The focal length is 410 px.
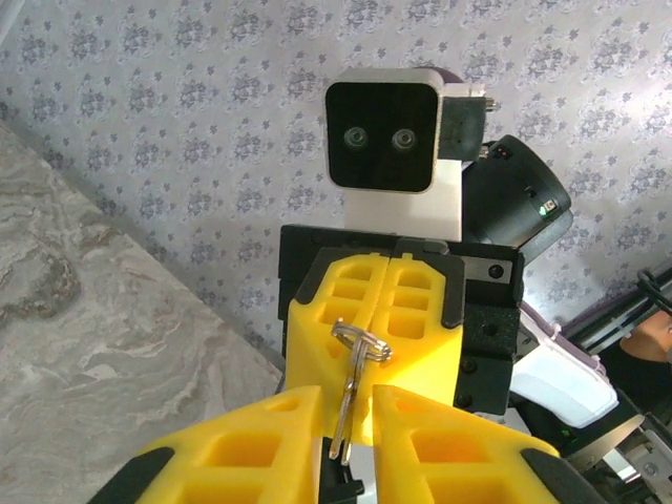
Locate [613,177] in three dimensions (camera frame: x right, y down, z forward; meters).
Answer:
(0.408, -0.112, 0.610)

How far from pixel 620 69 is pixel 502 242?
1.701ft

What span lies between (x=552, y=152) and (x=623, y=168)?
0.11 metres

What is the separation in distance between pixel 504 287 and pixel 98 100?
28.62 inches

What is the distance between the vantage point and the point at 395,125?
0.492 feet

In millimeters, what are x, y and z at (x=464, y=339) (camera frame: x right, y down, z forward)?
(51, 36, 169)

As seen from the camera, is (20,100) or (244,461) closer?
(244,461)

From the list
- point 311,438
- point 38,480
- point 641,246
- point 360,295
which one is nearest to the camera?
point 311,438

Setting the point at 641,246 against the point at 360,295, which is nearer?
the point at 360,295

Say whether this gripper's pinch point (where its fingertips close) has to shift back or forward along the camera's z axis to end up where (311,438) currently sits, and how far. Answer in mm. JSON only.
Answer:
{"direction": "back", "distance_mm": 22}

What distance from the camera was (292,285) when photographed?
179 millimetres

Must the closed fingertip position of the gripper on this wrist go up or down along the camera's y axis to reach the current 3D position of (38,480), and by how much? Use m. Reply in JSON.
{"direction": "down", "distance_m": 0.159}

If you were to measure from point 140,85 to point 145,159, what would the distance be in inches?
4.53

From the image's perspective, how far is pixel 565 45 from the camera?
567 mm

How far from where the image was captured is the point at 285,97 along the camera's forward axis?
63.1 centimetres

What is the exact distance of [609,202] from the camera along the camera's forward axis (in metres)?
0.62

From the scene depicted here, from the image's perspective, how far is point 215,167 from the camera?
675 millimetres

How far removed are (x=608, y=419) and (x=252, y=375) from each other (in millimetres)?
469

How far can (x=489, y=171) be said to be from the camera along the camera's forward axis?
0.744 feet

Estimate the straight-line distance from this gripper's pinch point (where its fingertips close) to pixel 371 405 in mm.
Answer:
7

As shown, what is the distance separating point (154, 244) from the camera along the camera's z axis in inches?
28.58

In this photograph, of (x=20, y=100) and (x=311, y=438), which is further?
(x=20, y=100)

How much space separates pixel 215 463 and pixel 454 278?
93 mm

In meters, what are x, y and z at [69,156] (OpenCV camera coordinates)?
(-0.464, -0.164, 0.697)

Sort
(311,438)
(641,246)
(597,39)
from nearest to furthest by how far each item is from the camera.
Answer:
1. (311,438)
2. (597,39)
3. (641,246)

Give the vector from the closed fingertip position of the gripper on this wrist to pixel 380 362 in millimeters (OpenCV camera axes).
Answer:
(8, -8, 9)

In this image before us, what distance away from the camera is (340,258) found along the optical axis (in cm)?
14.7
